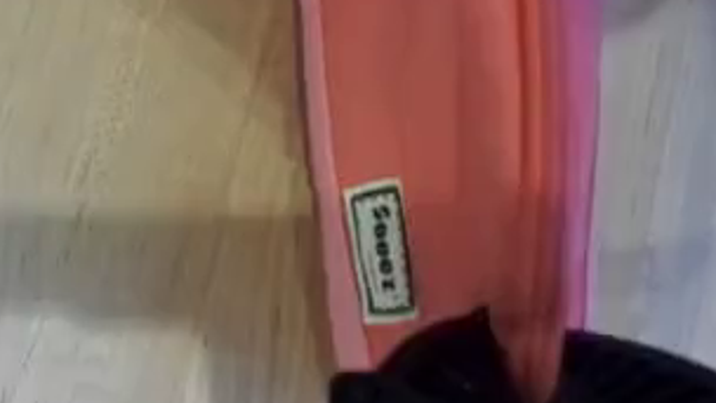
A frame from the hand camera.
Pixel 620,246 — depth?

285mm

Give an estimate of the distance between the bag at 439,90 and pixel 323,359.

96mm

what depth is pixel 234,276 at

256mm

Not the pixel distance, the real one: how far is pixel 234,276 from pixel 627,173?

134mm

